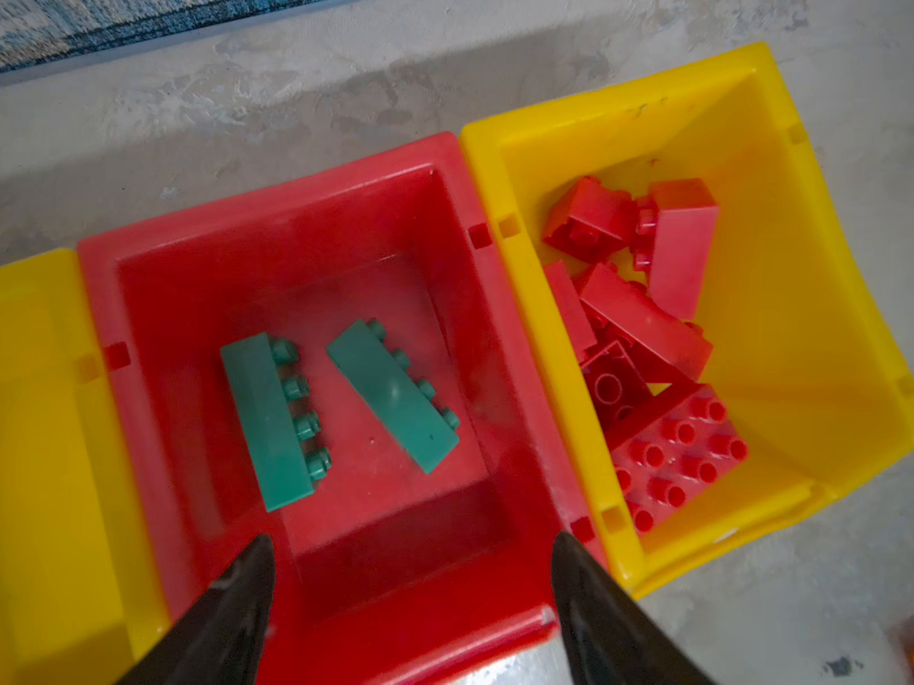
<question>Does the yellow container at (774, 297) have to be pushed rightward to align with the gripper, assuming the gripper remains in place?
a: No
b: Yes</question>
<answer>a</answer>
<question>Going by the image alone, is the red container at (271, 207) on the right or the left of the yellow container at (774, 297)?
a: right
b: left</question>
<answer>b</answer>
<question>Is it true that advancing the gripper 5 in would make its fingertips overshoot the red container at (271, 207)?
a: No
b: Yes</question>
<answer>b</answer>
